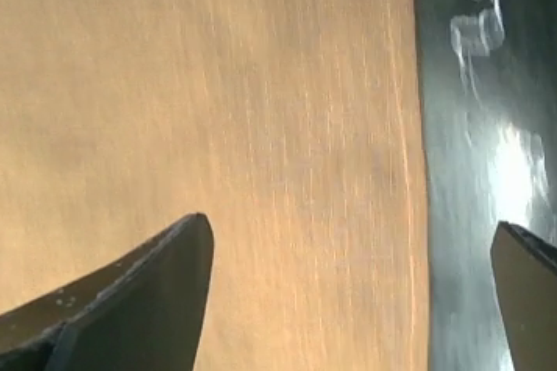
[request] Which way is the olive-brown soft cloth napkin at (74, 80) from the gripper, left or right? Answer in JSON.
[reply] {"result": "left"}
[request] how far forward along the gripper's pointing direction is the olive-brown soft cloth napkin relative to the finger tips
I need it in inches. Answer in JSON.
[reply] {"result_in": 4.4}
